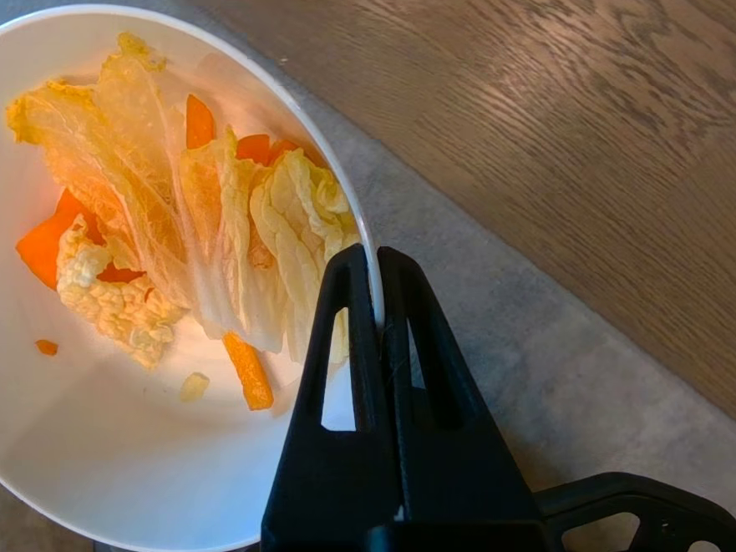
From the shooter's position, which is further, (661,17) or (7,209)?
(661,17)

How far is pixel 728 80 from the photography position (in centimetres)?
64.9

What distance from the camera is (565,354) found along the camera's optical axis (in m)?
0.749

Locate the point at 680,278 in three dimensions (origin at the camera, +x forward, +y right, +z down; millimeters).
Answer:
(707, 396, 4)

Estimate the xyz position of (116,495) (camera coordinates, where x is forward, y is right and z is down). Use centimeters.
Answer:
(13.2, -6.5, 5.6)

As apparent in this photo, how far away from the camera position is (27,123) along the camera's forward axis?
0.123 metres

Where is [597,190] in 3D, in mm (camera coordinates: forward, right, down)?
(695, 287, -107)

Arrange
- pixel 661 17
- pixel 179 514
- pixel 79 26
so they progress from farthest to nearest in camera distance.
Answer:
pixel 661 17, pixel 179 514, pixel 79 26

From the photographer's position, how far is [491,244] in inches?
28.56

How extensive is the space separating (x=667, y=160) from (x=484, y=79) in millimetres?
242

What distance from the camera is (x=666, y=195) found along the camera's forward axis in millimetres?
686

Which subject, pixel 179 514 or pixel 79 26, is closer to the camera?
pixel 79 26

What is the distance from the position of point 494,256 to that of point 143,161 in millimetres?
642

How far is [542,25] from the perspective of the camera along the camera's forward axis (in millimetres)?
658

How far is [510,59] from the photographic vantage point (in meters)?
0.671

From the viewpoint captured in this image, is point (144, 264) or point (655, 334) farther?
point (655, 334)

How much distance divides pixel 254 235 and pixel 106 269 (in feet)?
0.136

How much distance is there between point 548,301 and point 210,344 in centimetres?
64.9

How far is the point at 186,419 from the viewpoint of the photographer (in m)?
0.153

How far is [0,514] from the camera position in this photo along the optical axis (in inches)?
37.68

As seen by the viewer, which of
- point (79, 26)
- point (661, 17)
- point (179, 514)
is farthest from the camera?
point (661, 17)

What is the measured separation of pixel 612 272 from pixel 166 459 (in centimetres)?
68.4

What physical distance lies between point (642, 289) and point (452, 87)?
0.357 m
